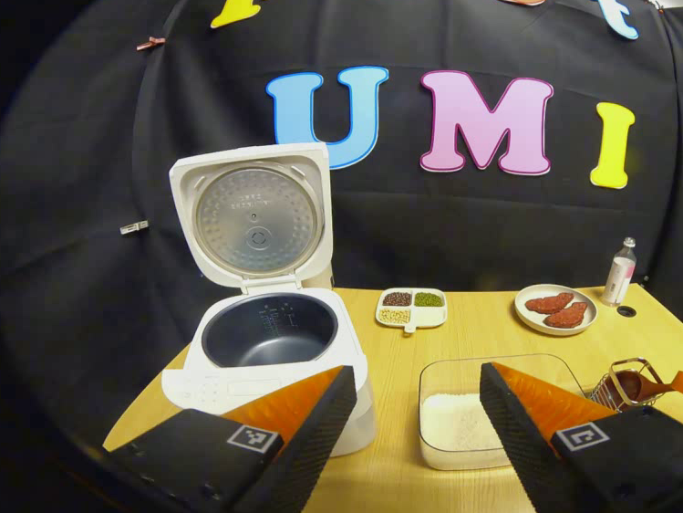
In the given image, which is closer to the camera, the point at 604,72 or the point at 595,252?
the point at 604,72

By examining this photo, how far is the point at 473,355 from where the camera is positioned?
48.2 centimetres

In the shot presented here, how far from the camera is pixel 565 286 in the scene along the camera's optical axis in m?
0.70

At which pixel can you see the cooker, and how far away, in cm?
(274, 331), 51.5 cm

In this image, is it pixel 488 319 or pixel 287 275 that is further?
pixel 488 319

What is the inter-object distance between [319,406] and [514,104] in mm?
792

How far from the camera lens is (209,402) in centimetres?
22.7

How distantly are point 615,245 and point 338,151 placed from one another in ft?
2.97

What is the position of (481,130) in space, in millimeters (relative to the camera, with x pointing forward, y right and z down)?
(602, 337, -358)

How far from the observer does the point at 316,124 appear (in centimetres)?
71.1

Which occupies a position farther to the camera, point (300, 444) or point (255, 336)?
point (255, 336)

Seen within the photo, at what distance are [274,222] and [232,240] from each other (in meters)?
0.08

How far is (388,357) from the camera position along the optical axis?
0.52 m

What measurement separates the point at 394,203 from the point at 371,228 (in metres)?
0.10

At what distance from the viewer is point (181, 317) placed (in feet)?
3.01

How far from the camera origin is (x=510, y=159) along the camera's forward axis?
0.61m

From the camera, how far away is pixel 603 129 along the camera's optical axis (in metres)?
0.48

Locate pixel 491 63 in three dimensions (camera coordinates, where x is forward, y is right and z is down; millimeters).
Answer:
(506, 345, -555)
